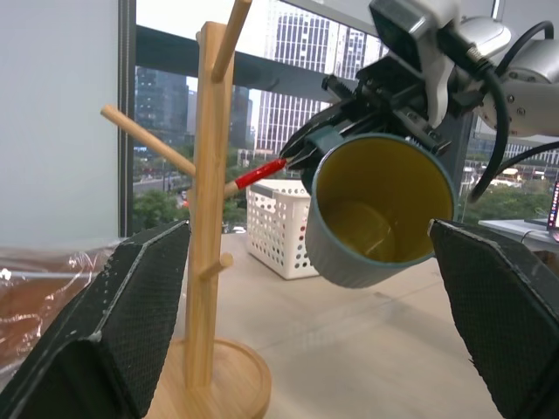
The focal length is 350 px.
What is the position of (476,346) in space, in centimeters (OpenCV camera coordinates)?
(4.4, 3.1, 7.7)

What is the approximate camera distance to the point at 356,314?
0.454 metres

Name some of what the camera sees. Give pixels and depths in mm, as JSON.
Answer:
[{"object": "mug", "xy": [378, 209], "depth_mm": 228}]

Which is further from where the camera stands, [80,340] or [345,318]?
[345,318]

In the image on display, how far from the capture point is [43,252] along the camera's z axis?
0.318m

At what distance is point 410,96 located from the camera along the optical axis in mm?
225

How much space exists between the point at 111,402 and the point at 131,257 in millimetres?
27

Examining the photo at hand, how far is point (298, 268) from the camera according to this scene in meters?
0.544

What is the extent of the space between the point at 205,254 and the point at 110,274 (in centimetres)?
18.0

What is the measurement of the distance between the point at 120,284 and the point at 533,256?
83mm

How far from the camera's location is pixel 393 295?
522mm

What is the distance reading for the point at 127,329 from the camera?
0.204 feet

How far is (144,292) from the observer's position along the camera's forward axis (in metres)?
0.069

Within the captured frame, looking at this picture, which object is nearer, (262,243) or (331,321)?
(331,321)

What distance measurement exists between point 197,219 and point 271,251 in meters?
0.349

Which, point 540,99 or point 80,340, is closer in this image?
point 80,340

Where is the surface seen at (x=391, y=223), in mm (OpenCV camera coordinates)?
(73, 7, 226)

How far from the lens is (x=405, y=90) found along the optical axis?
0.223 meters
